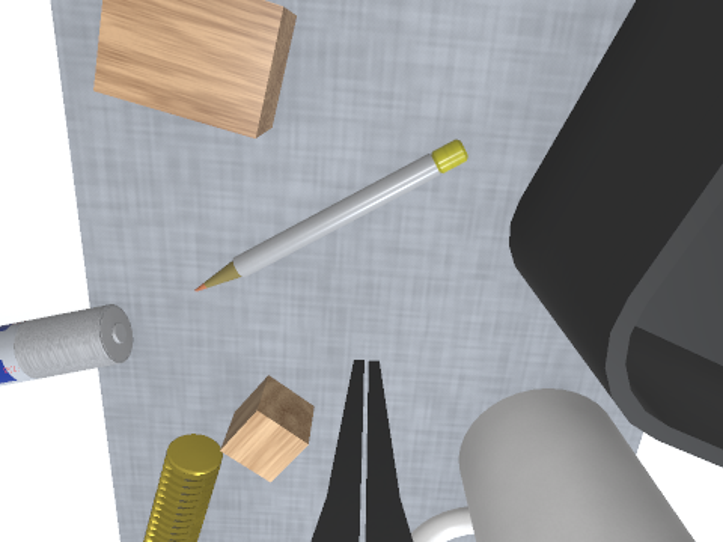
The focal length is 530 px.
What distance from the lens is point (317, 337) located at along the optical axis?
0.199 m

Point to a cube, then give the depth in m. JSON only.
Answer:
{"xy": [268, 429], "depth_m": 0.187}

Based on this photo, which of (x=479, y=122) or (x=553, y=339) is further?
(x=553, y=339)

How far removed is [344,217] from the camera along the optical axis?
17.3 centimetres

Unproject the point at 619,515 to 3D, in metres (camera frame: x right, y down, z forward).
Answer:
(0.073, 0.069, 0.147)

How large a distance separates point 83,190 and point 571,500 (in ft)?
0.603

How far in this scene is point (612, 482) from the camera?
0.159 m

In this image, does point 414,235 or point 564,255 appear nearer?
point 564,255

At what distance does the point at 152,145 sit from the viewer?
17.4cm

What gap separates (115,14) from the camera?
0.135 m

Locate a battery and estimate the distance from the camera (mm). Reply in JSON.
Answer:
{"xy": [18, 353], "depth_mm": 179}

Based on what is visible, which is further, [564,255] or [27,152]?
[27,152]

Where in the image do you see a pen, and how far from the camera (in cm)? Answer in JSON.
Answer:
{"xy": [342, 213], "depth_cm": 17.3}

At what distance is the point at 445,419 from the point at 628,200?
0.407ft

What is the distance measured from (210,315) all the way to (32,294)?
0.063 metres

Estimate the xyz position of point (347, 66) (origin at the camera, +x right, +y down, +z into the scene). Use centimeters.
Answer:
(-0.4, -6.3, 16.4)

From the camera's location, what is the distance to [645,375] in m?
0.141

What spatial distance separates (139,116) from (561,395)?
0.180 m

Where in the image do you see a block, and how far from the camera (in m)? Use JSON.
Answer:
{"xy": [198, 59], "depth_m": 0.138}

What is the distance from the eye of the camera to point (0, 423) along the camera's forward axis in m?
0.215

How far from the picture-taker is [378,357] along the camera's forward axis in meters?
0.202
